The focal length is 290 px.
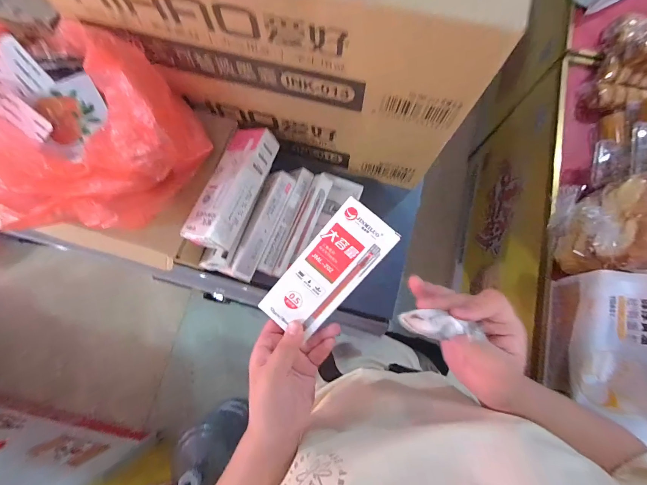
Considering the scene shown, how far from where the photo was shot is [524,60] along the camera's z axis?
120.8cm

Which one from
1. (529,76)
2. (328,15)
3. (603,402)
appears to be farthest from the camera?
(529,76)

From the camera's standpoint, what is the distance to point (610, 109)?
2.824 ft

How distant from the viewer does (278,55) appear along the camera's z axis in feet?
0.877

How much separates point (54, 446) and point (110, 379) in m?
0.529

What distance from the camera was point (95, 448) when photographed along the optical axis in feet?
3.626

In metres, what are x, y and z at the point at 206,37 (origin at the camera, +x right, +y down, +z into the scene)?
(-0.108, -0.189, 0.268)

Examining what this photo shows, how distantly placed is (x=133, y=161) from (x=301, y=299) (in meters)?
0.220

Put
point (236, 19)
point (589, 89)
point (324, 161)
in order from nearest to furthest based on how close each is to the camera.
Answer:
1. point (236, 19)
2. point (324, 161)
3. point (589, 89)

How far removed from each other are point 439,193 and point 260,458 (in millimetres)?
1744

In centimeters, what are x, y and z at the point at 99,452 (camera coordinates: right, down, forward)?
(-85.2, 80.0, 110.5)

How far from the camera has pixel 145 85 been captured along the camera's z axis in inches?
11.53

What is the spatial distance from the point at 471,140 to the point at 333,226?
5.155 ft

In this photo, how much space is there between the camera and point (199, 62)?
30.5cm

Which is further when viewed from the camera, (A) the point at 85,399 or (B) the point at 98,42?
(A) the point at 85,399

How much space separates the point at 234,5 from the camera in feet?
0.764

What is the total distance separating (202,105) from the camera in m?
0.374

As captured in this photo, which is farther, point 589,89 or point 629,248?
point 589,89

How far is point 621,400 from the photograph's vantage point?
56.5 centimetres

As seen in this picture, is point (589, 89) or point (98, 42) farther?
point (589, 89)

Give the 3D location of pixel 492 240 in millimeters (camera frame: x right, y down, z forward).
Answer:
(647, -6, 1113)

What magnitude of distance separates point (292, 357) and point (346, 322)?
15.8 centimetres

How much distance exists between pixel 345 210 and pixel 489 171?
4.199 feet
